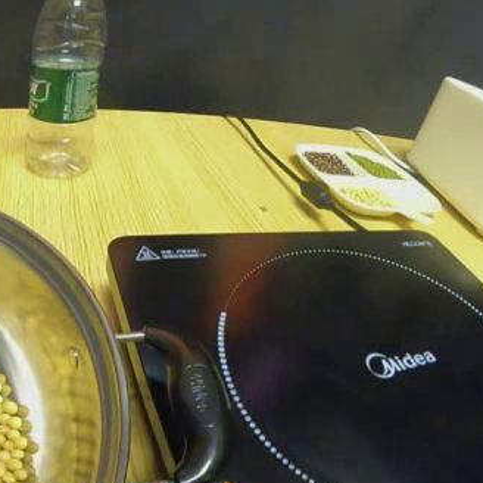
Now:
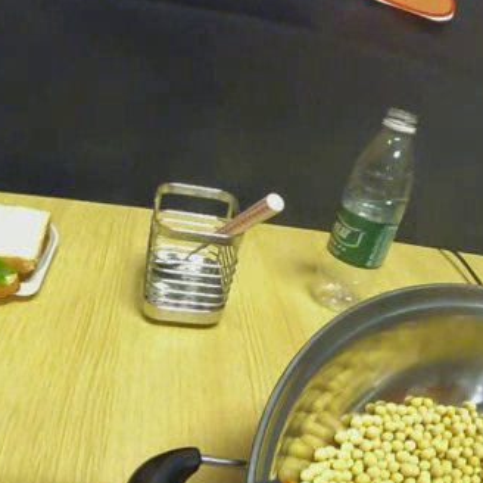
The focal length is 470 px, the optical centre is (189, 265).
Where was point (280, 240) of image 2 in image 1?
[17, 123]
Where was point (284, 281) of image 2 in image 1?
[3, 156]
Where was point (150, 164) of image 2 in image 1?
out of view
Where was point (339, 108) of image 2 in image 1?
out of view
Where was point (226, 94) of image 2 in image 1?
out of view
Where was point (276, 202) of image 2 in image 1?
out of view
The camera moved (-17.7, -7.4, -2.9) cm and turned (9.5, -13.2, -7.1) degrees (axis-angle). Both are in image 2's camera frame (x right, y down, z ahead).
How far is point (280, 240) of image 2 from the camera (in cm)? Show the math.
Same point in image 1: (17, 123)
Lens distortion: too large to triangulate
Estimated depth ≈ 62.2 cm
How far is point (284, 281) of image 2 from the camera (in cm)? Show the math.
Same point in image 1: (3, 156)
Lens distortion: too large to triangulate
Estimated depth ≈ 52.0 cm
